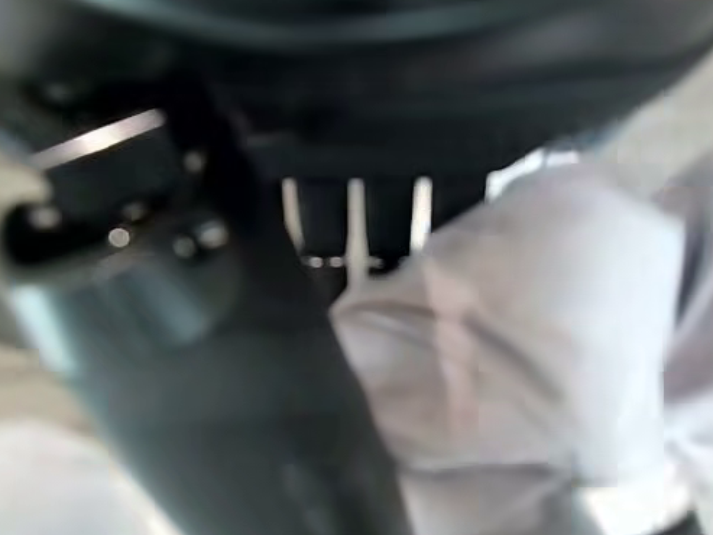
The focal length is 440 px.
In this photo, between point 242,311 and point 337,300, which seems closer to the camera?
point 242,311

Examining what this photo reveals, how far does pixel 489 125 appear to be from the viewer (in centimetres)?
6.2

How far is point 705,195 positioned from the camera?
76 millimetres

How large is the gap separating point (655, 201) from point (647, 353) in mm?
30

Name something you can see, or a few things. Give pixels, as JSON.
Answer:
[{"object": "grey garment", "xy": [531, 328]}]

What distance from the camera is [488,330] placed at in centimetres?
8.6

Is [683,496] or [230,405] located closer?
[230,405]

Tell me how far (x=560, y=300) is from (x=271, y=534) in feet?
0.193

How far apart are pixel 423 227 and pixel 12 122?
2.68 inches

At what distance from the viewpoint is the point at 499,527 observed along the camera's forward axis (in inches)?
3.67

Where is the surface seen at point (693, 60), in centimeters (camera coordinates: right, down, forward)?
(5.2, -3.2, 6.4)

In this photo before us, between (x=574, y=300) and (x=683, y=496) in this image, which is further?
(x=683, y=496)

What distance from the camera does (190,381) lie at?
62 millimetres

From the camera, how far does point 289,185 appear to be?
0.083 meters

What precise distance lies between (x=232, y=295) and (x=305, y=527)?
0.040 metres

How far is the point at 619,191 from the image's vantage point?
0.068 metres

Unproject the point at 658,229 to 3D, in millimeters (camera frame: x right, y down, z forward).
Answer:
(47, -6, 65)

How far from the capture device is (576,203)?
2.69 inches
